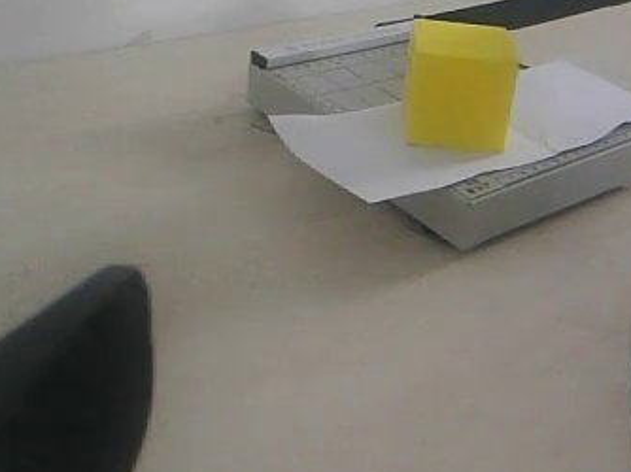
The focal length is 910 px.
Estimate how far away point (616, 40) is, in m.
0.868
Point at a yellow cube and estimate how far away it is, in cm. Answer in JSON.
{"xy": [461, 76], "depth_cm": 53.4}
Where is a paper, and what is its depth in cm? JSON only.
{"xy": [567, 108], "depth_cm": 62.3}
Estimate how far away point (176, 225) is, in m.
0.515
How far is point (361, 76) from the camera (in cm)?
63.9
